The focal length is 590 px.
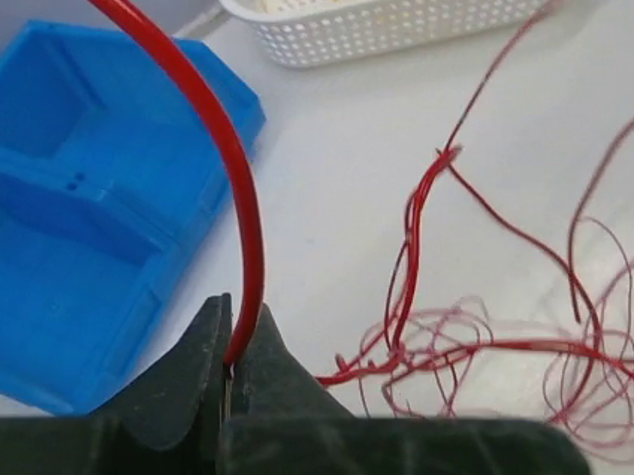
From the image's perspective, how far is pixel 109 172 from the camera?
22.41 inches

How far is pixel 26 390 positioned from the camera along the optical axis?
37.1 cm

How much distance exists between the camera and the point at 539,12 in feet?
1.807

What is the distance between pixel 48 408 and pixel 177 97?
0.302m

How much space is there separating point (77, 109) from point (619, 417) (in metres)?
0.559

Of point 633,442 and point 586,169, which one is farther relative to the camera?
point 586,169

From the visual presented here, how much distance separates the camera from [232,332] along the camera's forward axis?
0.115 meters

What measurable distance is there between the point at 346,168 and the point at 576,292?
20.8cm

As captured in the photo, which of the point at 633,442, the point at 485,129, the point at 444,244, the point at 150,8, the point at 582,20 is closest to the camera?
the point at 633,442

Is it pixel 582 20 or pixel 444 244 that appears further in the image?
pixel 582 20

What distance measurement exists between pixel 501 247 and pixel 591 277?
0.064 m

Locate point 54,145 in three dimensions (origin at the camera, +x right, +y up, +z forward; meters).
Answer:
(-0.275, 0.096, 0.590)

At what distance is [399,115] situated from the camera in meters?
0.539

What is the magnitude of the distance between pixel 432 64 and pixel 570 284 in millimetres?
245

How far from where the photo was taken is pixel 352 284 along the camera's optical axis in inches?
18.23

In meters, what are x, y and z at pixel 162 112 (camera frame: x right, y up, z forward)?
(-0.156, 0.125, 0.577)

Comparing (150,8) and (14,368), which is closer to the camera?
(14,368)

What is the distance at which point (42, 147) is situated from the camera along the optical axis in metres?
0.576

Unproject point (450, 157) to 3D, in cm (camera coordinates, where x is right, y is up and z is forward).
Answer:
(11.1, 6.7, 50.6)

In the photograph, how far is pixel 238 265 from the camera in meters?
0.491

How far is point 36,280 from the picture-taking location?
1.695ft

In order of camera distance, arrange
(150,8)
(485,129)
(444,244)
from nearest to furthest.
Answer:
(444,244), (485,129), (150,8)

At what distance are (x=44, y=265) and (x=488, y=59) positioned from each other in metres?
0.452
